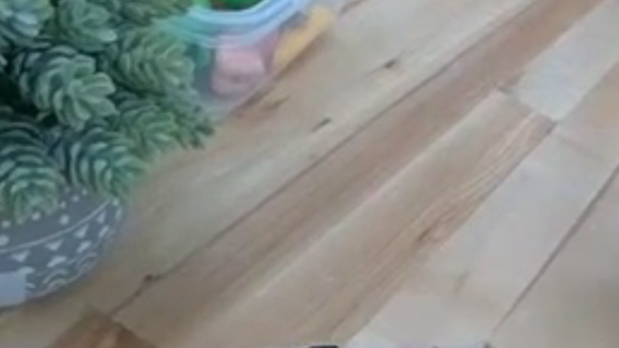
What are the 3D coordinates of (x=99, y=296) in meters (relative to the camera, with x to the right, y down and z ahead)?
(-0.078, 0.048, 0.318)

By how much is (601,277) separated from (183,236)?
19.1cm

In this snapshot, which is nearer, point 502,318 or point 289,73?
point 502,318

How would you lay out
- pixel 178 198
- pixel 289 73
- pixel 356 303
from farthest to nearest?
1. pixel 289 73
2. pixel 178 198
3. pixel 356 303

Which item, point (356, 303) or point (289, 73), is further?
point (289, 73)

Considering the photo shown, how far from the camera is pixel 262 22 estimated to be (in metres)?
0.36

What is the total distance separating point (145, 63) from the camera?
26.1 cm

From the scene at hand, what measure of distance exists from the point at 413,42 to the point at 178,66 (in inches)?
10.23

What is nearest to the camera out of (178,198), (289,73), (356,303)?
(356,303)

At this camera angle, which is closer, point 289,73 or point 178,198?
point 178,198

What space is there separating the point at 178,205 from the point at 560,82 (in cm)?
25.7

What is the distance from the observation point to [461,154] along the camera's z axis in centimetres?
41.2

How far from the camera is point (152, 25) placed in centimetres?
28.2

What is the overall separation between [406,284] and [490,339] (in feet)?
0.15

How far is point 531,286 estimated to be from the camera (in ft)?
1.12

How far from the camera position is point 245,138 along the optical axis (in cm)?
40.2

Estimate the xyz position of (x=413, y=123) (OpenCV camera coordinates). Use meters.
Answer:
(0.058, -0.028, 0.431)

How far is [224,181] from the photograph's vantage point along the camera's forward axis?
37.7cm

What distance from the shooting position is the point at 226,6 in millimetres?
429

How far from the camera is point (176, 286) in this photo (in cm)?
32.5

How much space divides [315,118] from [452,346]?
0.16 meters

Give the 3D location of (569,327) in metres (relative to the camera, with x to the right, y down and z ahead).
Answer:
(0.114, 0.068, 0.326)

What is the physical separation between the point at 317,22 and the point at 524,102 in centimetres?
12.9
